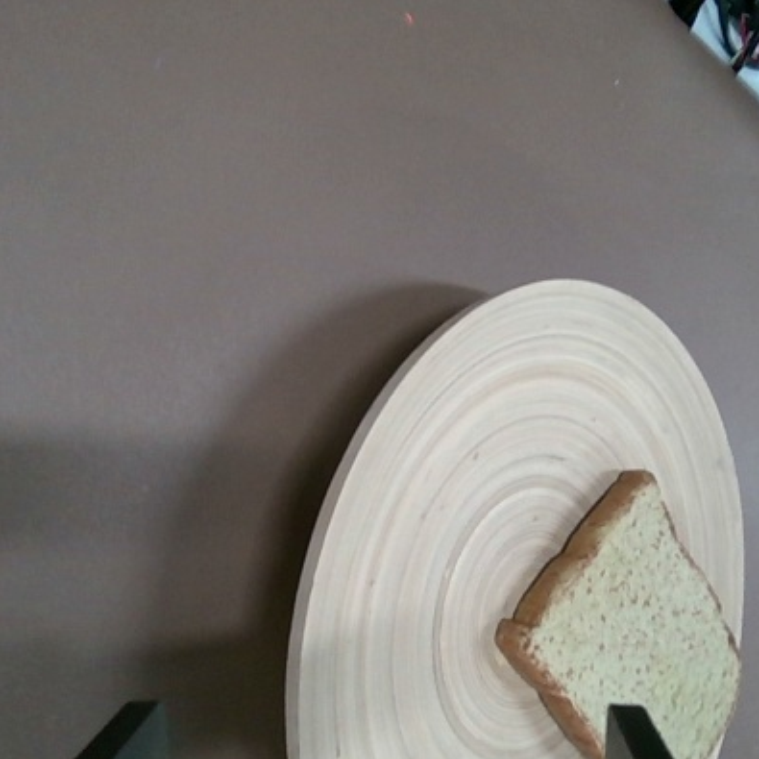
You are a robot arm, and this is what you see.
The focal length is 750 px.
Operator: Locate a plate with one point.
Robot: x=427, y=612
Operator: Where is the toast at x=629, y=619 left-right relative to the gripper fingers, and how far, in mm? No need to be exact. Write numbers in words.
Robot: Right one hundred six millimetres.
